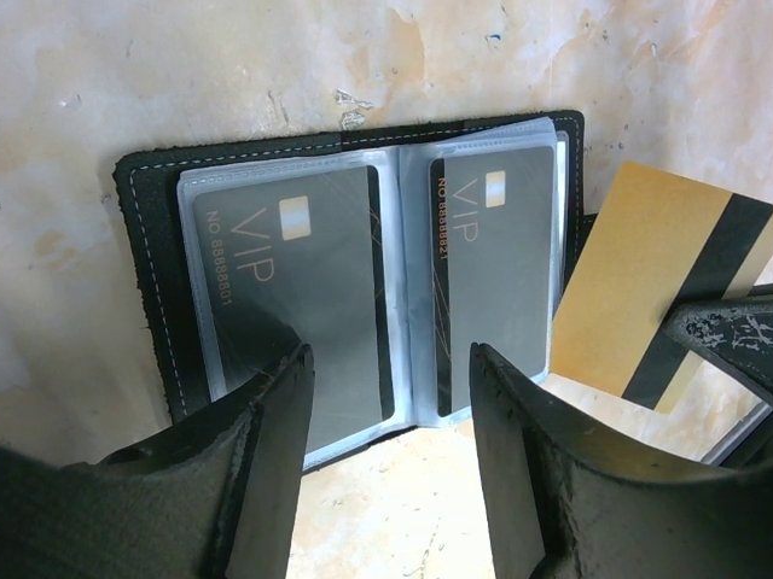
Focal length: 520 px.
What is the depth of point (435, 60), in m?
0.159
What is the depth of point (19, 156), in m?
0.113
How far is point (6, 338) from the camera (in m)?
0.120
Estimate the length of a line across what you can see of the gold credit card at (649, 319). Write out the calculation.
True span ≈ 8.4 cm
Endpoints: (616, 394), (710, 185)
Span in the image = √((710 - 616)² + (394 - 185)²) = 229 px
